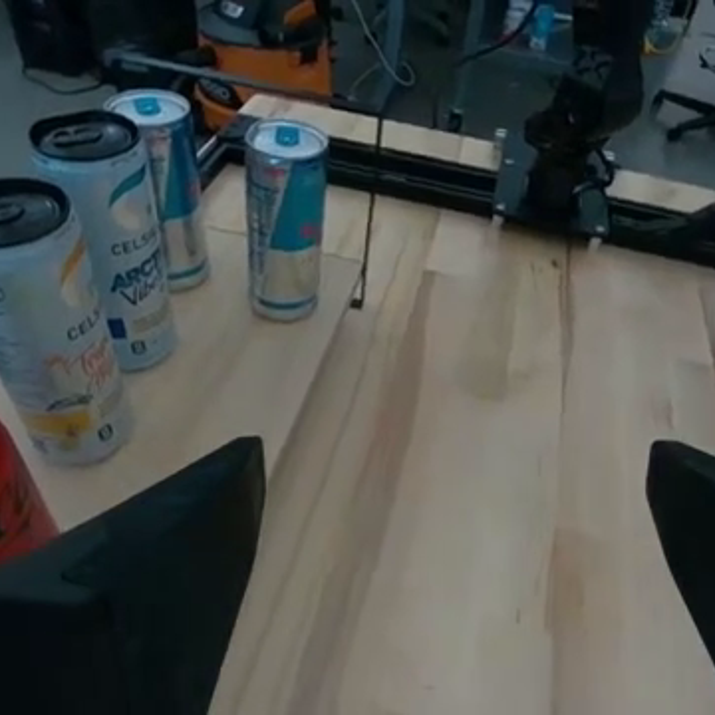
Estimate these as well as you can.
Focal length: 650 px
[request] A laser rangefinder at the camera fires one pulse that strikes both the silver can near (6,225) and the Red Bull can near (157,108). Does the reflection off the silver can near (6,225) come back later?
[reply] no
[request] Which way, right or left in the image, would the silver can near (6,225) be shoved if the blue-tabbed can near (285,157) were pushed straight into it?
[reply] left
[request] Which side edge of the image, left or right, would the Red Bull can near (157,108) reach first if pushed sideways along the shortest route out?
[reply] left
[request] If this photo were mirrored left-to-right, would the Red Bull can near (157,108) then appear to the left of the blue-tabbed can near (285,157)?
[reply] no
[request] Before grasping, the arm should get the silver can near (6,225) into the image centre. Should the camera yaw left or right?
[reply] left
